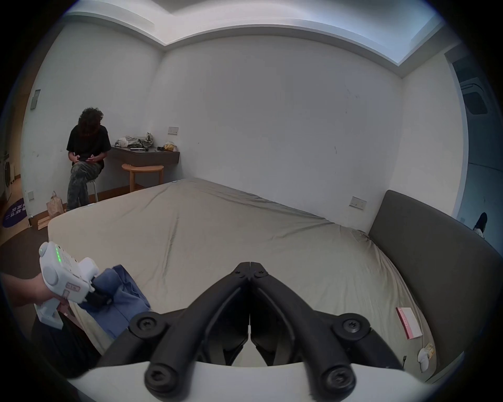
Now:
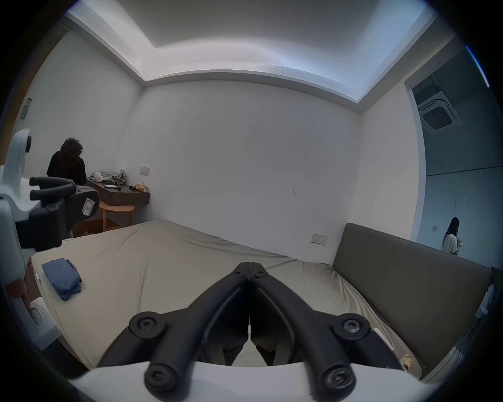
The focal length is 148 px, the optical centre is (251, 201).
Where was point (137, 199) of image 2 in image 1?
[166, 159]
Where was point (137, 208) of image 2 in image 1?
[166, 167]
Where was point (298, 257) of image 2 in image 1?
[334, 221]
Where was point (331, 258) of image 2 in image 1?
[368, 225]
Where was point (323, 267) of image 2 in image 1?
[360, 234]
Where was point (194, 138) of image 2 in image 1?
[225, 92]
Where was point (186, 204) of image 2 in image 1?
[218, 160]
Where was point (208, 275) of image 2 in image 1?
[244, 232]
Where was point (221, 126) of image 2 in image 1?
[254, 79]
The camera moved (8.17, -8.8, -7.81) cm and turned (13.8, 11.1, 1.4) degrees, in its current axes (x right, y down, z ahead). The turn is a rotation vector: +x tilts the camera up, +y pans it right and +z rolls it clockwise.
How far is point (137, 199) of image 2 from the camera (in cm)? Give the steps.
Same point in image 1: (166, 159)
Lens distortion: too large to triangulate
Depth by eye ≈ 136.4 cm
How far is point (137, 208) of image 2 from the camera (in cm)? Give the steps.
Same point in image 1: (166, 167)
Lens distortion: too large to triangulate
Depth by eye ≈ 158.4 cm
